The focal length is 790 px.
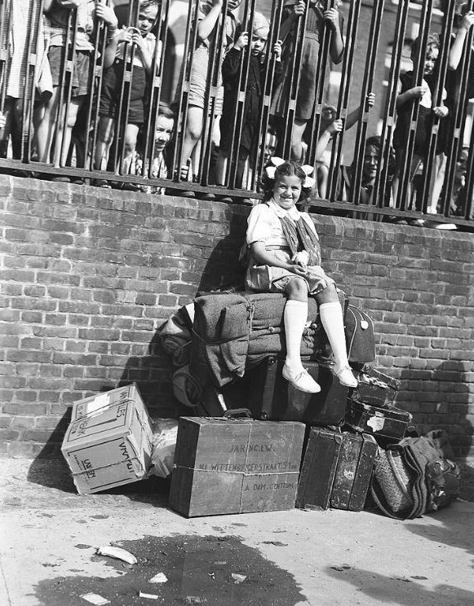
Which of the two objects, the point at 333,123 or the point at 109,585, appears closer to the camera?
the point at 109,585

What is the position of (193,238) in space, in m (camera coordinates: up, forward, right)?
(0.51, 6.15, -0.34)

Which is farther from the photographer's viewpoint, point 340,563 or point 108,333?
point 108,333

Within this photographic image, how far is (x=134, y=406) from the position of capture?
208 inches

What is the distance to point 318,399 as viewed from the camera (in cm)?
555

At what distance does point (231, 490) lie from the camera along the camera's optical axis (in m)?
5.09

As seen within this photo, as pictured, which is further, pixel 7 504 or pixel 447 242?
pixel 447 242

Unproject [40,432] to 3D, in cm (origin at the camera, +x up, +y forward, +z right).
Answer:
(-94, 573, -143)

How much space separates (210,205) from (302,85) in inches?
58.8

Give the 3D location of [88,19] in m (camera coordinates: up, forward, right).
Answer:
(2.23, 6.16, -1.16)

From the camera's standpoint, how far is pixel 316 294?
18.5 feet

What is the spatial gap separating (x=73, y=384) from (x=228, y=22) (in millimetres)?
3376

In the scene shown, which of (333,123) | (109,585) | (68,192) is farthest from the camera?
(333,123)

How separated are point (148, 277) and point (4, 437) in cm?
157

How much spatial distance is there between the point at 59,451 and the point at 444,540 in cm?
277

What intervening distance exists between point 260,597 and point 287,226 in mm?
2939

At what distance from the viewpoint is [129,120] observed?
21.1 ft

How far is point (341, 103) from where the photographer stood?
6.73 m

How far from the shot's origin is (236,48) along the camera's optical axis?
6630 millimetres

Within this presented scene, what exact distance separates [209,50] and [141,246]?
1807 mm

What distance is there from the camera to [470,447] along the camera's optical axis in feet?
23.3

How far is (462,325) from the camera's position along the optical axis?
709cm

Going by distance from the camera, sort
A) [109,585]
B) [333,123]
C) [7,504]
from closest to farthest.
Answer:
1. [109,585]
2. [7,504]
3. [333,123]
